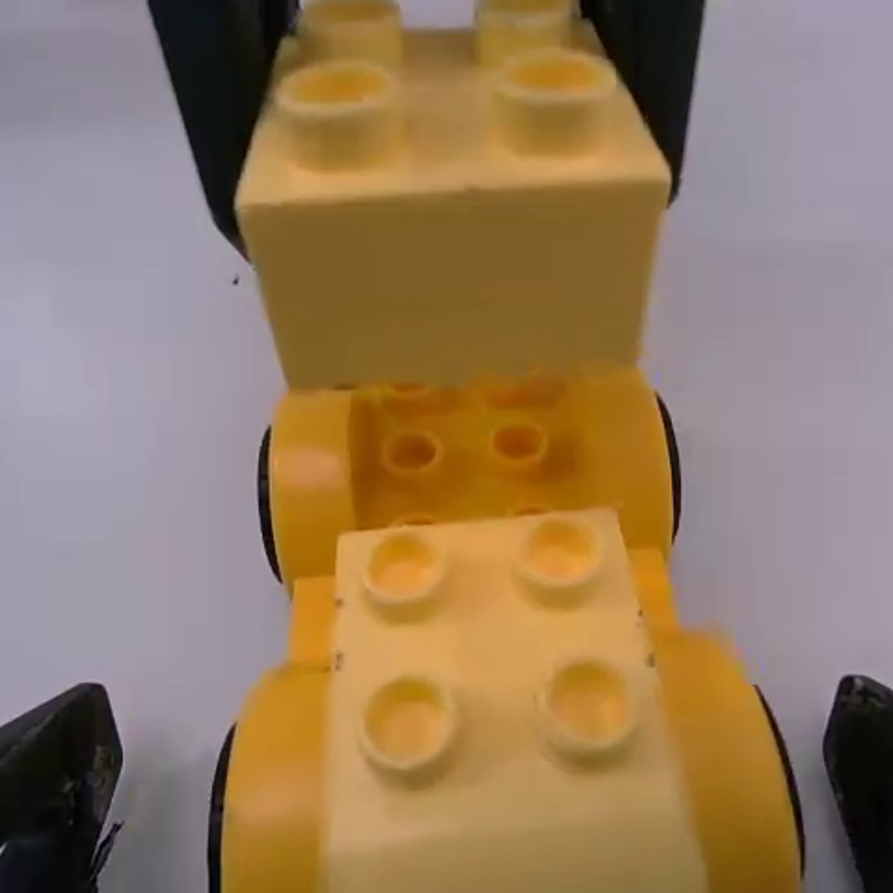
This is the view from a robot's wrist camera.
**How far are the tips of the gripper jaws from the yellow block at (514, 784)? (Unit: mm) A rough figure will do. Leave out the unit.**
30

